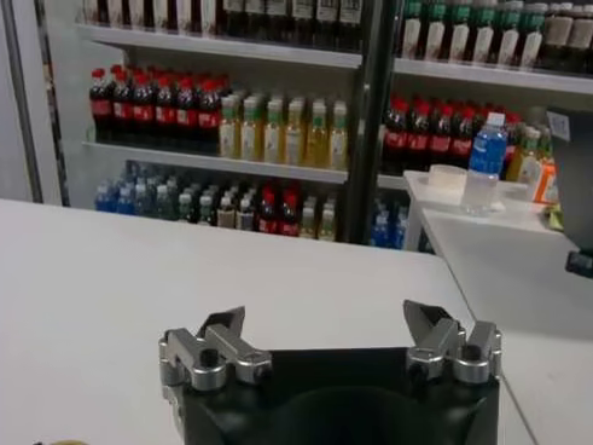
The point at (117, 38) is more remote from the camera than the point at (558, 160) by 1.8 ft.
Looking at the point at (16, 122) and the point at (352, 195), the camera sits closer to the point at (352, 195).
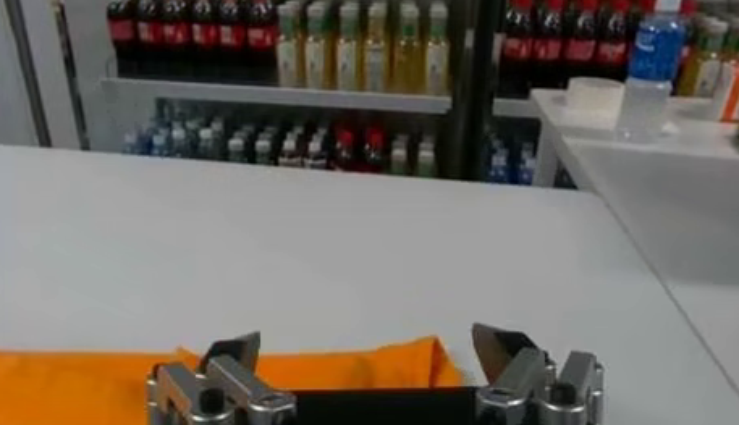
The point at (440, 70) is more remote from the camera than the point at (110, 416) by 3.3 ft.
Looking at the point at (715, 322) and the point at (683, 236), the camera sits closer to the point at (715, 322).
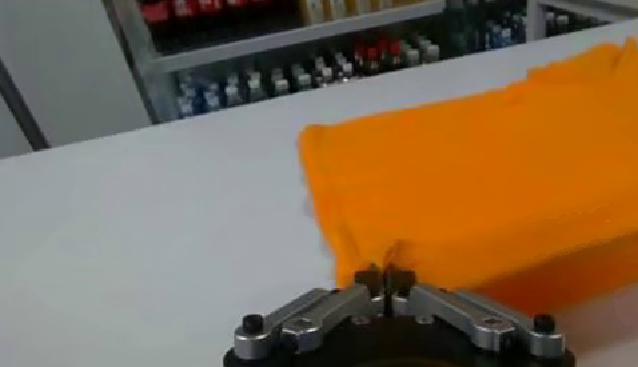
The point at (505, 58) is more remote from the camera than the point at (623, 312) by 1.2 ft.
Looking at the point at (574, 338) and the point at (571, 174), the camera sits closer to the point at (574, 338).
